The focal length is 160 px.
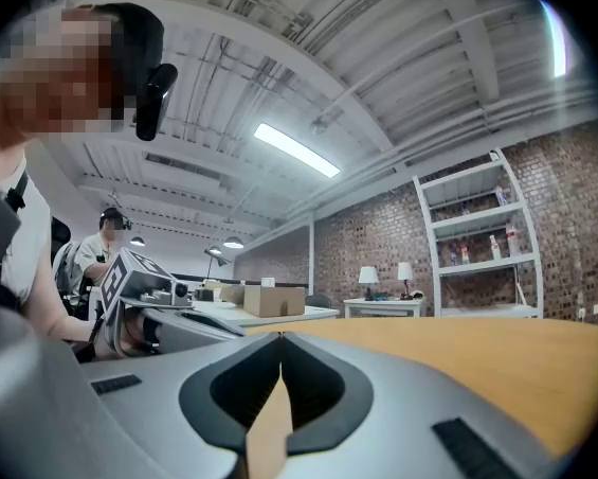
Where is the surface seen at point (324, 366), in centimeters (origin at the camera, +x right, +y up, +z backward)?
(1.5, -6.7, -7.1)

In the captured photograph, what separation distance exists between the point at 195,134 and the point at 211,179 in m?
0.712

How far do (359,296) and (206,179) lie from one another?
118.75 inches

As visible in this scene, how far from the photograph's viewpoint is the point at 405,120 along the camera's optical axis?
1.828 m

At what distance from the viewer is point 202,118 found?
1.549 meters

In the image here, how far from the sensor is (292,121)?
1794 mm

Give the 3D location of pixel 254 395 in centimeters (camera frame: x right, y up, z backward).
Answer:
(-2.8, -10.5, -7.6)

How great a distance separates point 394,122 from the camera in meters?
1.870

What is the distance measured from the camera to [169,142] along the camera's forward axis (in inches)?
57.09

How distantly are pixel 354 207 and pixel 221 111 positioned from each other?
8.318ft

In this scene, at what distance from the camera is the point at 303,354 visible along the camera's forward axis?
0.083 metres

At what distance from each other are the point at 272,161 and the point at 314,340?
8.364ft

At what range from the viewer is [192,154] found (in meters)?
1.668

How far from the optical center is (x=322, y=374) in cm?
7.1

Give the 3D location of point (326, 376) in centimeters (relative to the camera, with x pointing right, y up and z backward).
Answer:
(1.6, -7.4, -6.9)

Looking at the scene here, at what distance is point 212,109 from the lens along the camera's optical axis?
4.953 feet
